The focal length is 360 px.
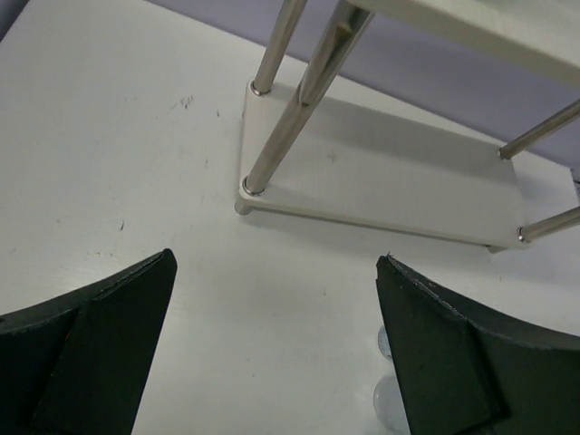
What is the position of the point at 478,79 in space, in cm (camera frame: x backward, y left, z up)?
(-64.5, -34.8, 25.8)

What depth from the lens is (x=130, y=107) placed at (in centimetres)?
49.5

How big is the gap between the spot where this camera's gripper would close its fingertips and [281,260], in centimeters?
34.2

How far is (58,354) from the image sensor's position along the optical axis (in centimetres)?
7.5

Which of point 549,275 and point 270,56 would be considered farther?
point 549,275

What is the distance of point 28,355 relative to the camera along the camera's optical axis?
2.62 inches

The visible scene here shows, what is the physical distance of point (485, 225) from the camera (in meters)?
0.561

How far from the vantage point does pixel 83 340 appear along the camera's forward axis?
8.5 centimetres

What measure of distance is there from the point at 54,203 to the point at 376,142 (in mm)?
443

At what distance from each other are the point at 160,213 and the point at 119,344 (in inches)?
14.76

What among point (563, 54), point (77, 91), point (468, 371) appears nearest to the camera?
point (468, 371)

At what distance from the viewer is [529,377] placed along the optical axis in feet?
0.183

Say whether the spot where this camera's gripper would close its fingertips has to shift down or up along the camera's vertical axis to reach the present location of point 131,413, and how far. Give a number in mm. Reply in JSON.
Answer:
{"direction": "down", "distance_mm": 44}

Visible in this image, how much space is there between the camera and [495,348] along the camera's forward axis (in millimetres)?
65

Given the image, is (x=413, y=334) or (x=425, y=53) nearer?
(x=413, y=334)

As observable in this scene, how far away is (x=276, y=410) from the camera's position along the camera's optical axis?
1.370ft

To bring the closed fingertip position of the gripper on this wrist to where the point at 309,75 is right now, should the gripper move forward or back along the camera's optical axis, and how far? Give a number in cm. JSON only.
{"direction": "forward", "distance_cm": 12.2}

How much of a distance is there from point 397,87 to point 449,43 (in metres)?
0.120

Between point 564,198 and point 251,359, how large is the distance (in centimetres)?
77.1

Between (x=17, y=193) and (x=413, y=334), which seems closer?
(x=413, y=334)

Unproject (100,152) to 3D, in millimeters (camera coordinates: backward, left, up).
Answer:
(-457, 245, 87)

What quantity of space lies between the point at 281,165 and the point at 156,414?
0.323m

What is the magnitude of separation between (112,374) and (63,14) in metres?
0.605

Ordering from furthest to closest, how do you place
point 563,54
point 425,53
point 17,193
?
point 425,53 → point 17,193 → point 563,54

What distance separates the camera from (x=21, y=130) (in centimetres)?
43.4

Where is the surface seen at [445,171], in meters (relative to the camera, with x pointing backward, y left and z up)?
(-0.574, -0.255, 0.078)

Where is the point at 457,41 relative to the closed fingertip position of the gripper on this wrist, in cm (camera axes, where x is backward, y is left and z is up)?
(-7.2, -11.2, 13.0)
